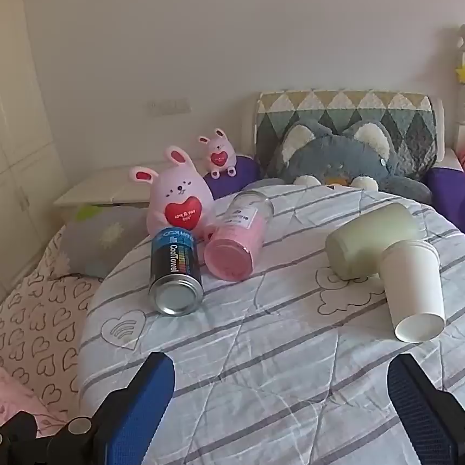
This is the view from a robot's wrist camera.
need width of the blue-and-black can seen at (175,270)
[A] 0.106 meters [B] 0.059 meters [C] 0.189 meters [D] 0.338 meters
B
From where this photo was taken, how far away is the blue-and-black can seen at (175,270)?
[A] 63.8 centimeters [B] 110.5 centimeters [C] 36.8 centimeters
C
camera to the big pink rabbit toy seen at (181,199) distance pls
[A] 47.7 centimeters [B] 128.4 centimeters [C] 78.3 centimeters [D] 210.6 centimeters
A
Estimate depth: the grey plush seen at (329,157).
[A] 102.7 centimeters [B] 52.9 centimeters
A
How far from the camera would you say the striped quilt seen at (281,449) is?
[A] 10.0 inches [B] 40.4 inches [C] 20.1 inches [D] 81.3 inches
A
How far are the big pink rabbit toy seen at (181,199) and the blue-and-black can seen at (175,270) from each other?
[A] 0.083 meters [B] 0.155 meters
B
